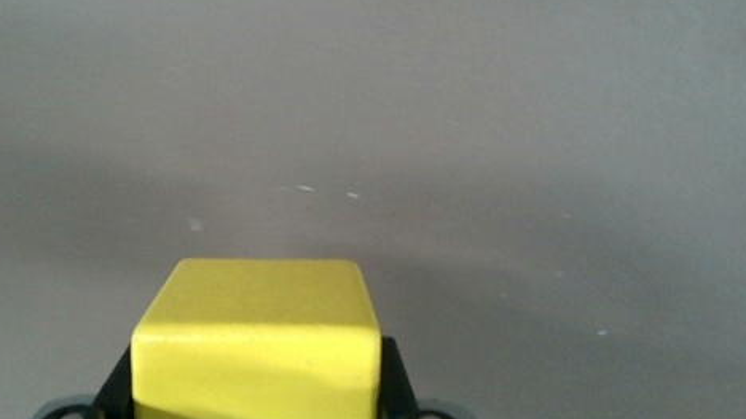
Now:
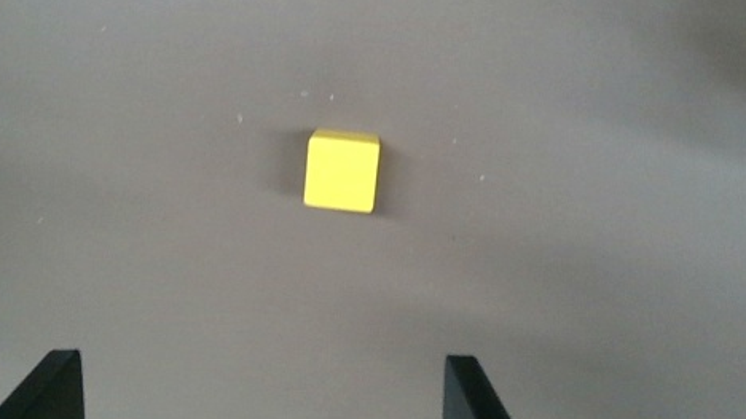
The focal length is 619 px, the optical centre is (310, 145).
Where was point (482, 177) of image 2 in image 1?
[598, 334]
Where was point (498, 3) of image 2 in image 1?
[647, 46]
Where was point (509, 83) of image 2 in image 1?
[656, 183]
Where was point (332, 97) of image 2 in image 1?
[349, 197]
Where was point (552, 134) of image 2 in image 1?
[723, 269]
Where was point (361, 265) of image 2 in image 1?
out of view
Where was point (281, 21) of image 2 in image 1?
[263, 65]
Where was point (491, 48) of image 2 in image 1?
[630, 123]
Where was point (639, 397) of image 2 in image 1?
out of view
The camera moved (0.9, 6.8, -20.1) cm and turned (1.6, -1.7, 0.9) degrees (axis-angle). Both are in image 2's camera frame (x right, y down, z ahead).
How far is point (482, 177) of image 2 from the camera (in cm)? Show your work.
In image 1: (598, 334)
Lens distortion: small
With the camera's turn undone = (598, 334) rotated by (-1.6, 1.7, -0.9) degrees = (627, 351)
Disparity in y = 351 - 177 = 174 px
Pixels from centre = 351 - 145 = 206 px
Depth = (focal length × move down - pixels from centre × move ahead) / disparity = (619 × 6.8 - 206 × (-20.1)) / 174 = (4209.2 - (-4140.6)) / 174 = 8349.8 / 174 = 48.0 cm
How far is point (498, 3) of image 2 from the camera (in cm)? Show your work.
In image 1: (647, 46)
Lens distortion: small
With the camera's turn undone = (647, 46) rotated by (-1.6, 1.7, -0.9) degrees = (668, 57)
Disparity in x = 668 - 498 = 170 px
Pixels from centre = 668 - 310 = 358 px
Depth = (focal length × move right - pixels from centre × move ahead) / disparity = (619 × 0.9 - 358 × (-20.1)) / 170 = (557.1 - (-7195.8)) / 170 = 7752.9 / 170 = 45.6 cm
